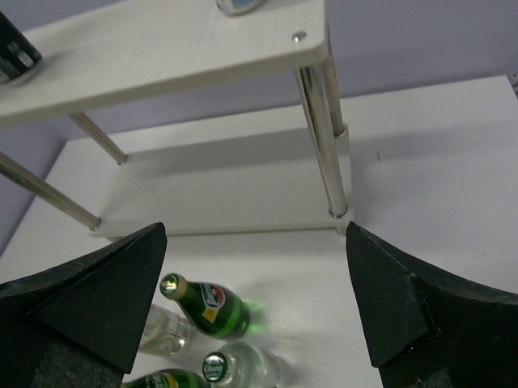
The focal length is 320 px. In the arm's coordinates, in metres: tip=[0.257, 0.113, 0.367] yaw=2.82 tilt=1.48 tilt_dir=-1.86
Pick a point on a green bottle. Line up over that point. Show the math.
Green bottle: at (214, 310)
Spot straight below the gripper: (347, 348)
Offset right in the image ≈ -0.146 m
Offset up in the image ≈ 0.033 m
Image right, in the arm's axes = (cos(yaw), sin(yaw)) = (cos(2.82), sin(2.82)) = (-0.949, 0.316)
Image up, in the arm's axes = (-sin(yaw), cos(yaw)) = (-0.316, -0.949)
Move = offset right * image right + offset up * image up = -0.146 * (-0.949, 0.316) + 0.033 * (-0.316, -0.949) = (0.128, -0.077) m
Target = tip + move = (0.257, 0.113) + (0.128, -0.077) = (0.385, 0.036) m
Length of the move = sqrt(0.128^2 + (-0.077)^2) = 0.149 m
Lined up before moving (within 0.02 m)? 0.149 >= 0.02, so no
